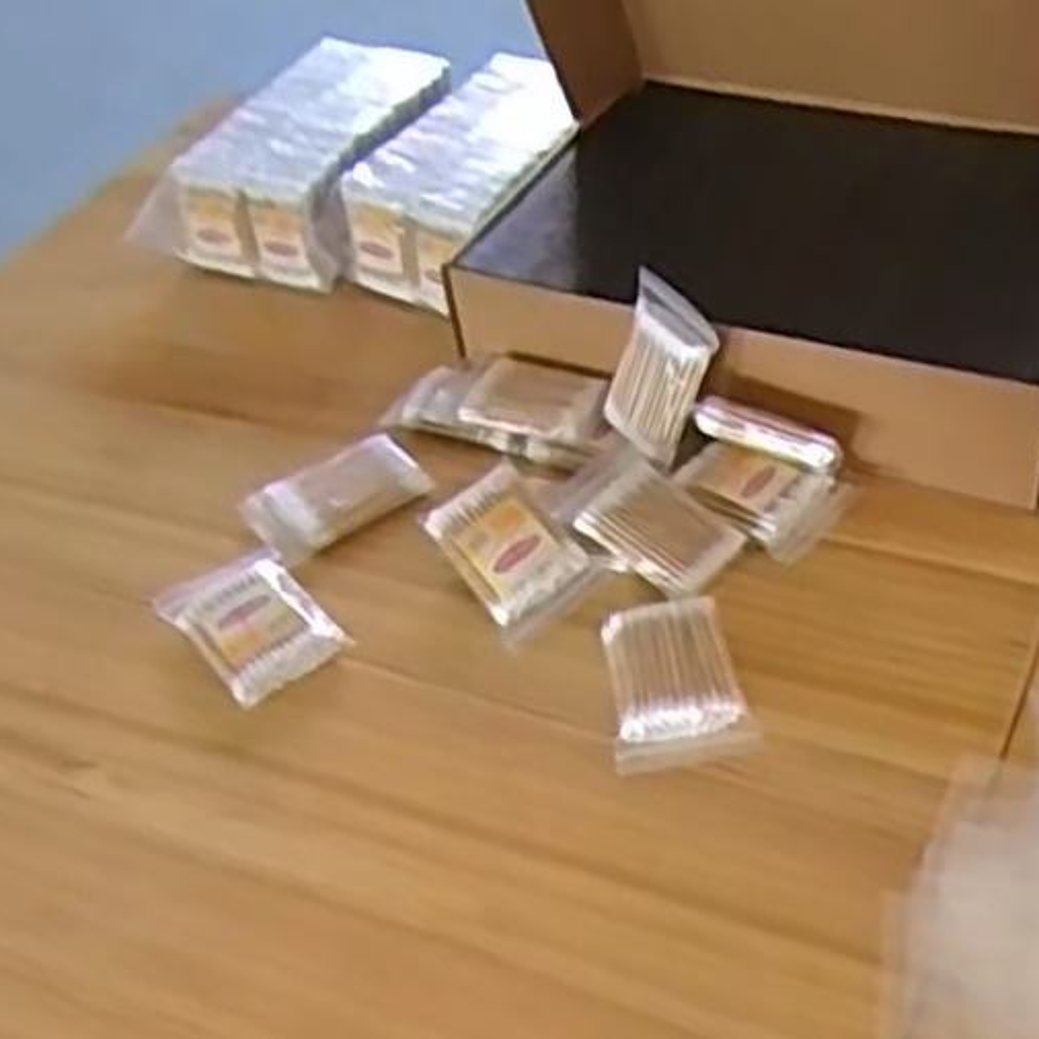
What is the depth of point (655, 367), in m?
0.774
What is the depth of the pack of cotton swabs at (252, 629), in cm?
73.6
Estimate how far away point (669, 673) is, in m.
0.681
